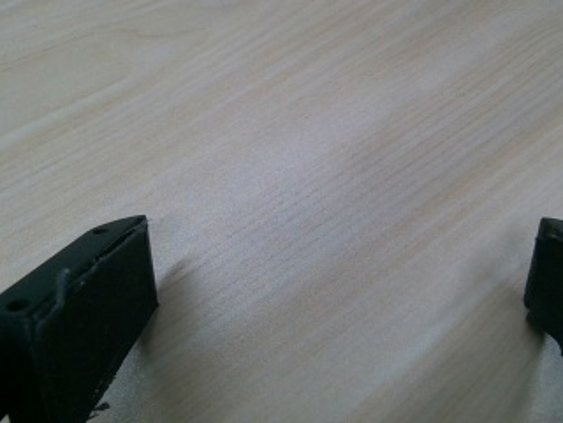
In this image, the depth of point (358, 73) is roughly 5 in.
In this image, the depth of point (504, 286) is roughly 4 in.
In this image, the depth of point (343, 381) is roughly 4 in.
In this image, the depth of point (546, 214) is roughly 4 in.
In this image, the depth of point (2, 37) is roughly 6 in.
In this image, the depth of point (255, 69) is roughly 5 in.
